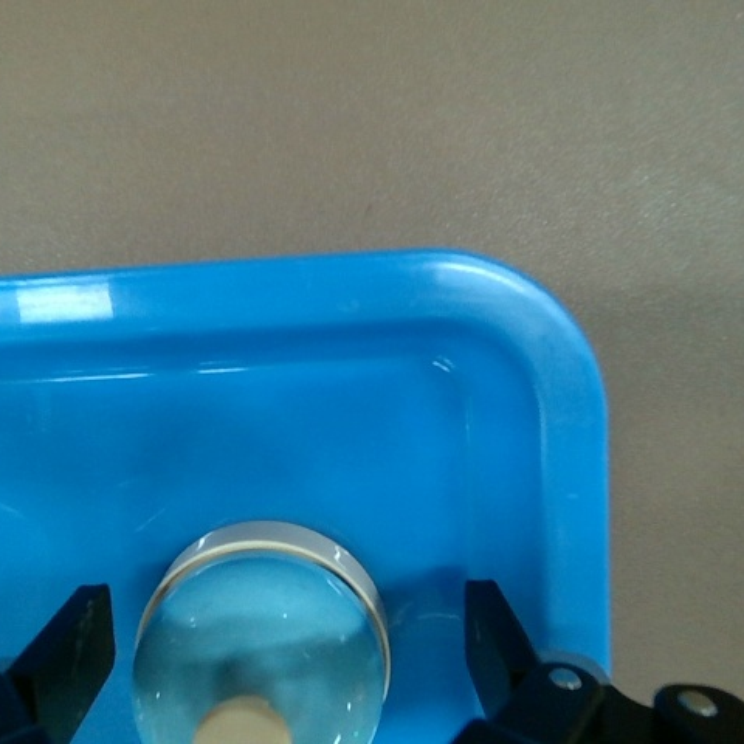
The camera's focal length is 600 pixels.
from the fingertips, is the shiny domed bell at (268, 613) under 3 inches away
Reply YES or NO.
YES
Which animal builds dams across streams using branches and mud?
The beaver
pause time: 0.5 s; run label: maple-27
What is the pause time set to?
0.5 s
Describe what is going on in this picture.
A blue tray with rounded corners rests on a plain brownish surface. A round, see-through domed object with a pale rim and a beige knob sits on it, and dark gripper parts reach in from the bottom edge.
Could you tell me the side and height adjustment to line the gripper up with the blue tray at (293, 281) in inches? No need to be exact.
right: 0, up: 3
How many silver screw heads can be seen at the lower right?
Two
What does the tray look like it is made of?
Plastic, most likely
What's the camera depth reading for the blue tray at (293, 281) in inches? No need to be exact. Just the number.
5
